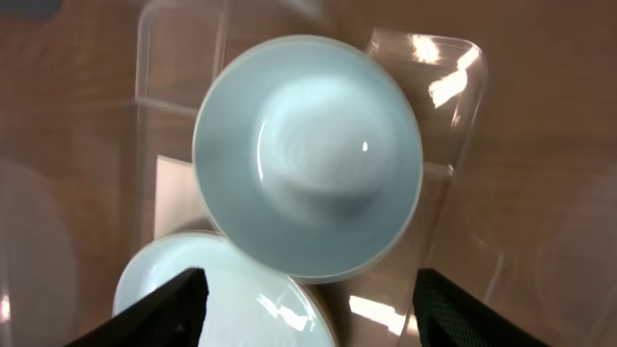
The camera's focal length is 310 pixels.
From where the picture was taken, pixel (604,146) is about 16.9 cm away.
Between pixel (44,261) and pixel (229,90), the object deeper in the scene is pixel (44,261).
The vector from pixel (507,223) to pixel (604,146) has a length of 6.4 cm.
Pixel (224,314) and pixel (229,90) are 17.9 cm apart.
When pixel (224,314) and pixel (507,223) are compared by camera distance, the farther is pixel (224,314).
